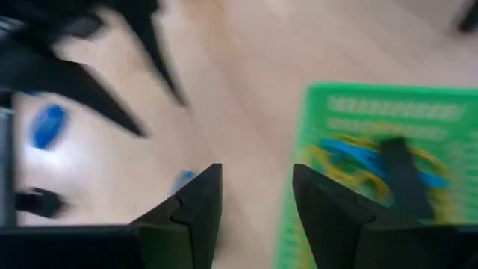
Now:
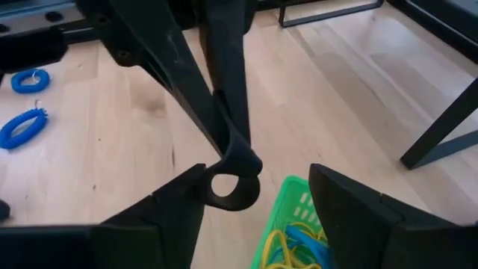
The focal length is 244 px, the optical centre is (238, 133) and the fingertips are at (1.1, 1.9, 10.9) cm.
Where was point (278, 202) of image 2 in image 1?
[304, 117]
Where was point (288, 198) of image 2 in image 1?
[316, 111]
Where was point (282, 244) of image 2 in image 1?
[322, 161]
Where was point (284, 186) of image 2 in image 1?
[308, 98]
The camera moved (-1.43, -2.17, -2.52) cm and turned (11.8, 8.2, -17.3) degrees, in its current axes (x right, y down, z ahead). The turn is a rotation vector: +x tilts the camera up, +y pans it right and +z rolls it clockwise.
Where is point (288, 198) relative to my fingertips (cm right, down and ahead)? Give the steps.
Match in image 1: (316, 111)
Lens distortion: small
Without the rotation = (316, 111) rotated by (-11.8, -8.2, 17.3) degrees = (275, 179)
Disparity in y = 179 - 198 = -19 px
Pixels from centre = 179 - 133 = 46 px
Depth = (focal length · move down - pixels from centre · move ahead) / disparity = (244 · (-2.17) - 46 · (-2.52)) / (-19) = (-529.48 - (-115.92)) / (-19) = -413.56 / (-19) = 21.8 cm
Right of the camera = (x - centre x) · depth / focal length = (288 - 238) · 21.8 / 244 = 4.5 cm
Down from the camera = (y - centre y) · depth / focal length = (198 - 133) · 21.8 / 244 = 5.8 cm
Offset = (right, down, depth) - fingertips = (4.5, 5.8, 21.8) - (1.1, 1.9, 10.9) = (3.4, 3.9, 10.9) cm
Would the fingertips close on that exact spot? no
